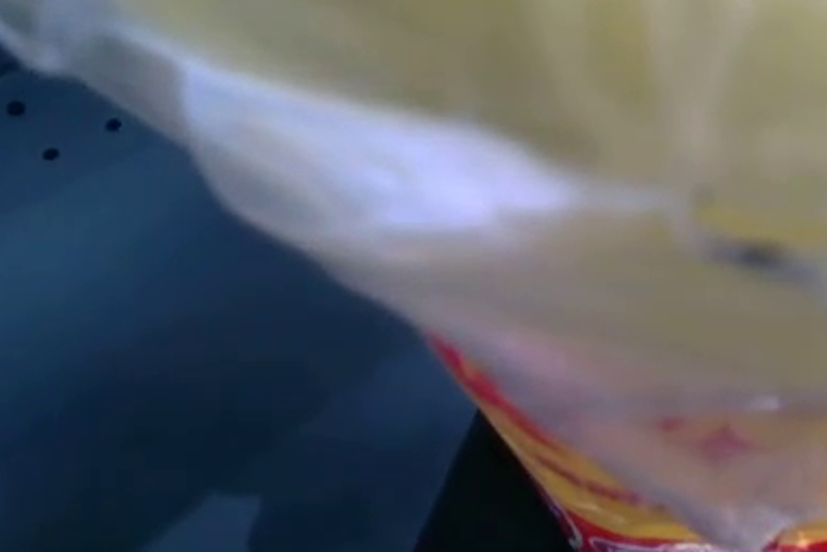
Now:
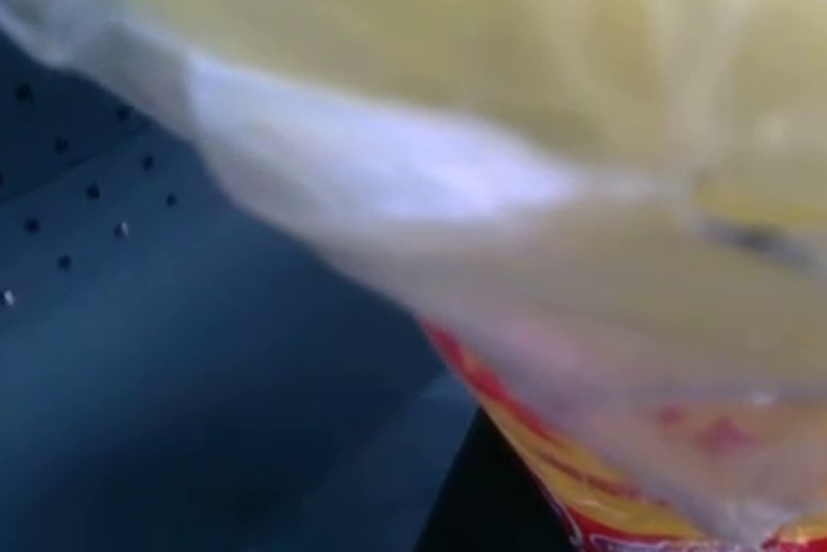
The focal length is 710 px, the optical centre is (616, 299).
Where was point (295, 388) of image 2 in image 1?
[282, 314]
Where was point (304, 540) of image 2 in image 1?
[283, 475]
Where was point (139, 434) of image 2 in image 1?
[111, 350]
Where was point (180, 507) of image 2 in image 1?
[151, 431]
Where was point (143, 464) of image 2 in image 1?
[114, 383]
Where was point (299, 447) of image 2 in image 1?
[283, 376]
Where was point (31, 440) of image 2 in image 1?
out of view
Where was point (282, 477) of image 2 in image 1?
[263, 407]
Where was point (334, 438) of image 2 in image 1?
[321, 370]
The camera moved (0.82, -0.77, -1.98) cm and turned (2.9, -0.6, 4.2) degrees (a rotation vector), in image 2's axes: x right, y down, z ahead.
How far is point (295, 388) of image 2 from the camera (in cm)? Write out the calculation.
Match in image 1: (282, 314)
Lens distortion: small
Corrected for the turn = (282, 314) rotated by (-2.9, 0.6, -4.2) degrees = (293, 374)
Disparity in y = 374 - 388 = -14 px
Pixels from centre = 374 - 299 = 75 px
Depth = (focal length · move down - pixels from centre · move ahead) / disparity = (710 · (-0.77) - 75 · (-1.98)) / (-14) = (-546.7 - (-148.5)) / (-14) = -398.2 / (-14) = 28.4 cm
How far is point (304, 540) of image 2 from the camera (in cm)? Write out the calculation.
Match in image 1: (283, 475)
Lens distortion: small
Corrected for the turn = (283, 475) rotated by (-2.9, 0.6, -4.2) degrees = (302, 537)
Disparity in y = 537 - 540 = -3 px, too small to triangulate
Depth ≈ 25.9 cm
